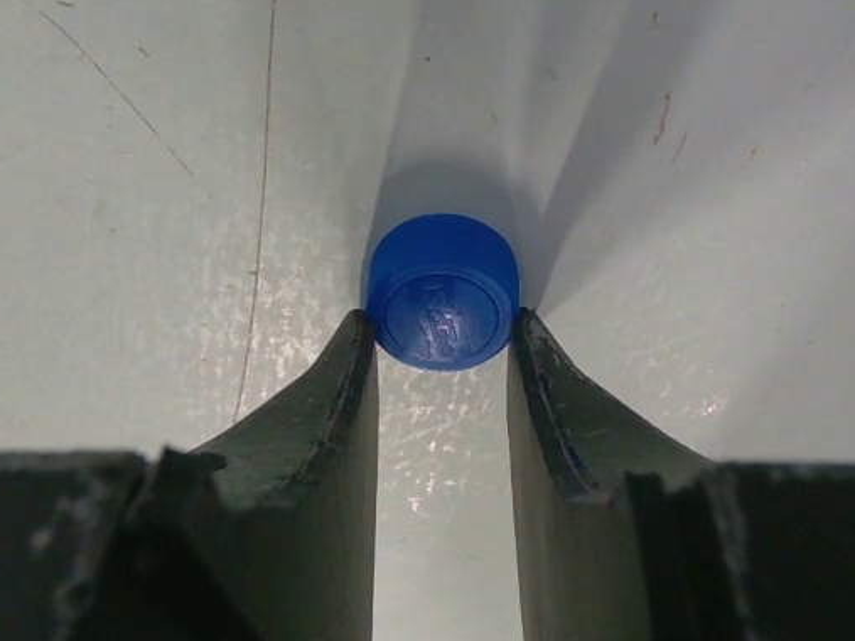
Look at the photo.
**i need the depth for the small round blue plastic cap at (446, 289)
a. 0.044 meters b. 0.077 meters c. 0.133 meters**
c

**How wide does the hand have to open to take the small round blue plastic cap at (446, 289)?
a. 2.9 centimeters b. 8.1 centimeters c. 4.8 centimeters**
a

